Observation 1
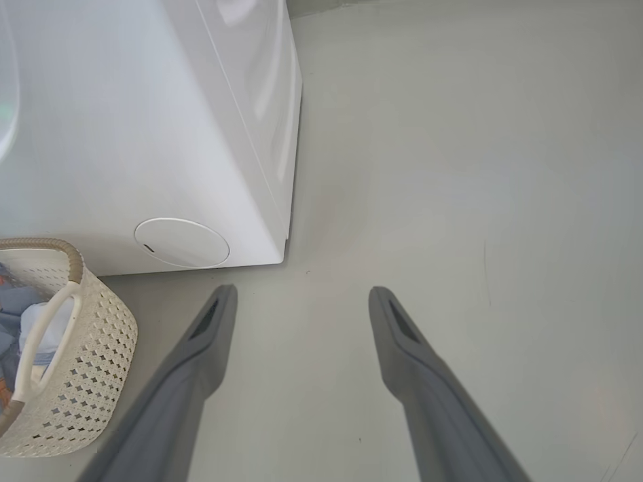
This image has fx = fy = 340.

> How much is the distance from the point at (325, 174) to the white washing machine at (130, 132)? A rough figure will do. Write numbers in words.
Thirty-one centimetres.
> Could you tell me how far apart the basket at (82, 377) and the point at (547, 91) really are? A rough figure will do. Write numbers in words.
Seventy-two centimetres.
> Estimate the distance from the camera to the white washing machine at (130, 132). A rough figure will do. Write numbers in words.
Twenty-four centimetres.
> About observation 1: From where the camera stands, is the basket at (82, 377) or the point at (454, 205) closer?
The basket at (82, 377).
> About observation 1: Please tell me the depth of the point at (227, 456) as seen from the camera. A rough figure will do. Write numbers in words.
Thirty-two centimetres.
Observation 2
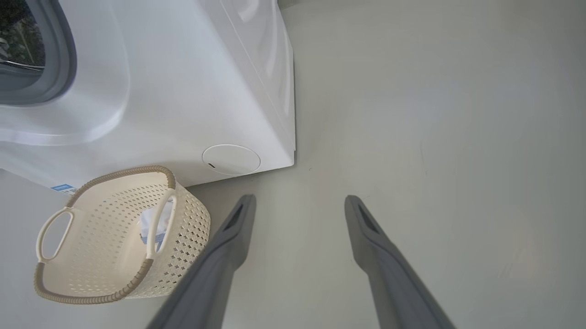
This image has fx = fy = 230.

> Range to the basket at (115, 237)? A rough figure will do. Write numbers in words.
Fifty-one centimetres.
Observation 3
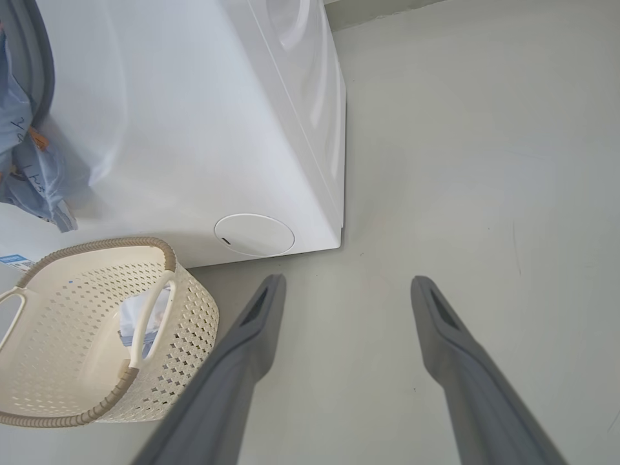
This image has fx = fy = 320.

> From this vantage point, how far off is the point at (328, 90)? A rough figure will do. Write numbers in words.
Forty-nine centimetres.
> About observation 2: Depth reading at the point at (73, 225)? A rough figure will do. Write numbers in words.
Forty-four centimetres.
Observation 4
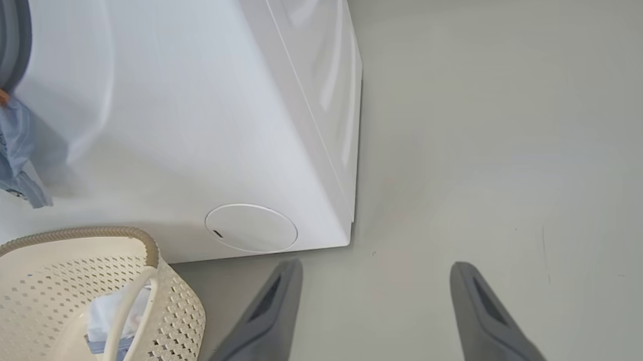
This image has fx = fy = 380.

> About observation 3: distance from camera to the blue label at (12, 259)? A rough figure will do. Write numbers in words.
Fifty-five centimetres.
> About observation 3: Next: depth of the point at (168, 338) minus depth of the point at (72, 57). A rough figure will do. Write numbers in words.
Nine centimetres.
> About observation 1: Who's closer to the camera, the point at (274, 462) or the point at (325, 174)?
The point at (274, 462).
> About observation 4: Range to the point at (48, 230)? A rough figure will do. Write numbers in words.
Fifty centimetres.
